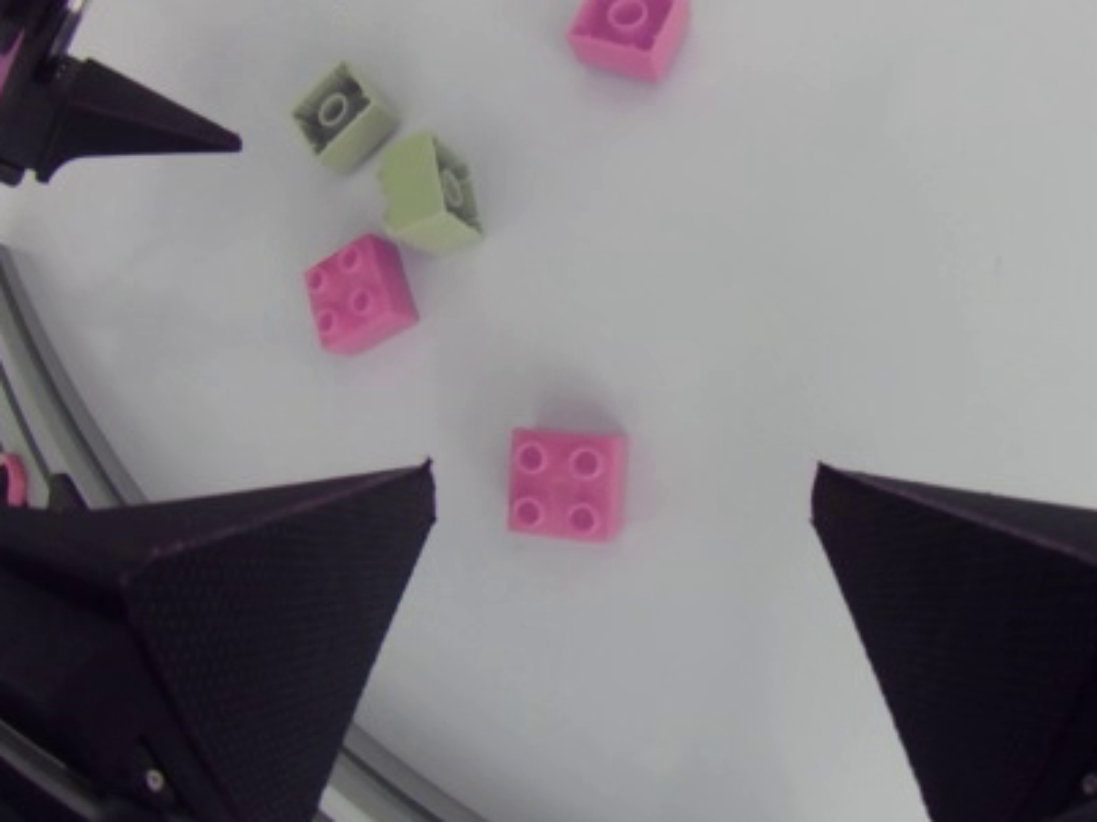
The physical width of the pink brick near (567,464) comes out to 0.03 m.
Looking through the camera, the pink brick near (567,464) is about 0.17 m away.
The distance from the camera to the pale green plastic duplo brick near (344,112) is 0.21 m.
